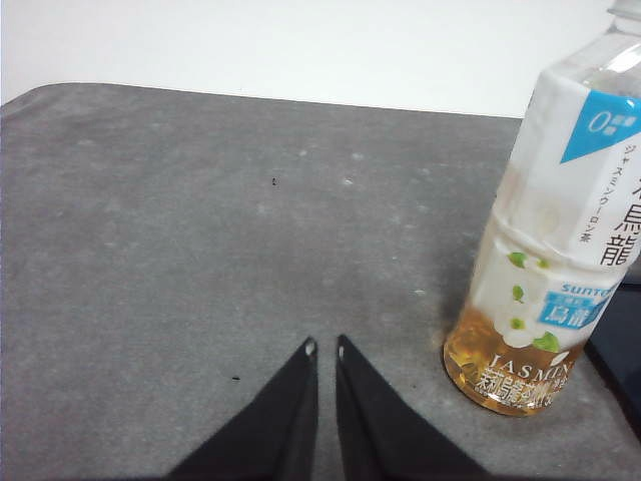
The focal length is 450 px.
**I'd like the distance from the camera to the point at <566, 251>.**
7.6 in.

**What is the direct line distance between the point at <118, 67> and the point at <8, 275>?**
17.5 in.

**In this photo, does the point at <128, 232> lie less than 23 in from the point the shot was taken from? (yes/no)**
Yes.

**Report the point-to-point distance between the point at <295, 221> and the point at <615, 177>.**
10.2 in.

**Measure how much further back the point at <86, 324> is relative to the point at <615, 177>.**
4.0 in.

**Please compute the straight-line distance between the point at <86, 324> and the point at <566, 251>.**
10.4 in.

**Work out how far the point at <295, 221> is from the camera's viewpoint.**
15.5 in.

**Estimate depth: the point at <8, 275>.**
12.0 in.

